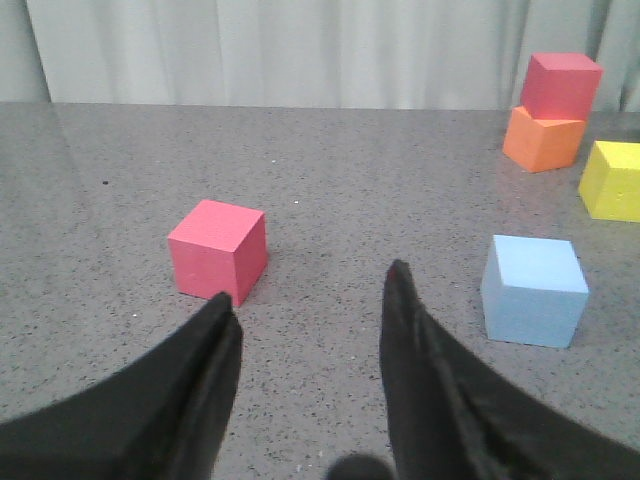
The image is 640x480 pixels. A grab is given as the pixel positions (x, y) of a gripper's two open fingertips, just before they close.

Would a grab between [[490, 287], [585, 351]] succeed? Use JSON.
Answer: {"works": false, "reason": "finger_hits_object"}

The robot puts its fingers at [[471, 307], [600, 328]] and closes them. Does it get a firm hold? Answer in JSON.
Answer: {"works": true}

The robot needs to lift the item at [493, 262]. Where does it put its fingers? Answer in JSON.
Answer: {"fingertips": [[470, 289], [591, 304]]}

